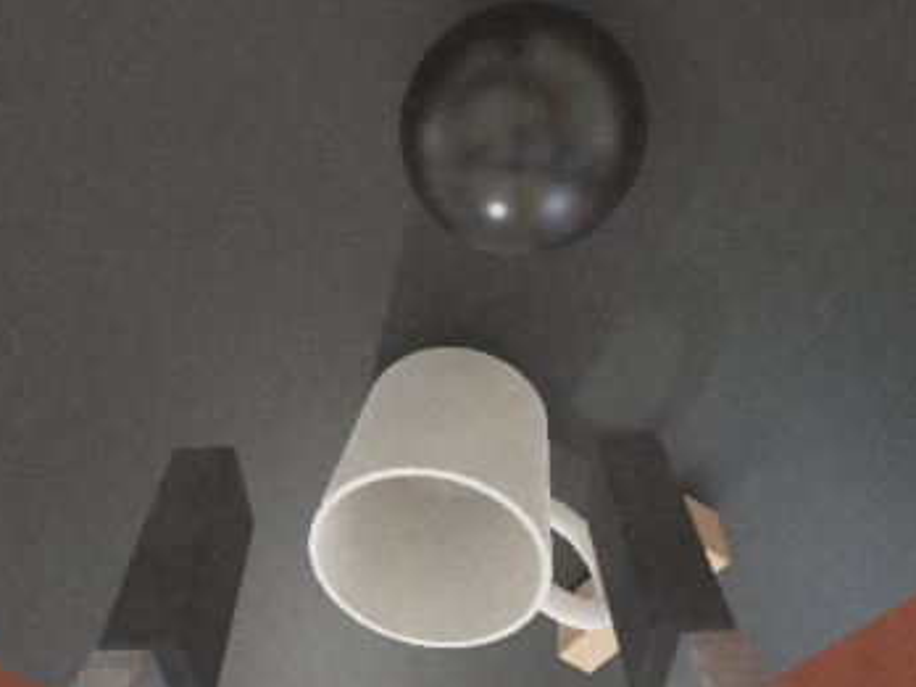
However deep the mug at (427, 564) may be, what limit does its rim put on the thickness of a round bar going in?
About 7.1 centimetres.
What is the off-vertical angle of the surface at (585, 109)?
About 54 deg.
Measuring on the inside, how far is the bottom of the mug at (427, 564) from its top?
About 7.1 centimetres.
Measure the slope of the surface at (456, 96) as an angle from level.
About 39 deg.
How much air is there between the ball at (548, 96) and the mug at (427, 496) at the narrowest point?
About 5.5 centimetres.
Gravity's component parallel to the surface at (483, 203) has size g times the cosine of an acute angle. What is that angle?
About 67 deg.
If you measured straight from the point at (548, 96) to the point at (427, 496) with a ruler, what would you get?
About 18.5 centimetres.
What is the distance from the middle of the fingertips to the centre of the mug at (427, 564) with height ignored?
About 9.0 centimetres.
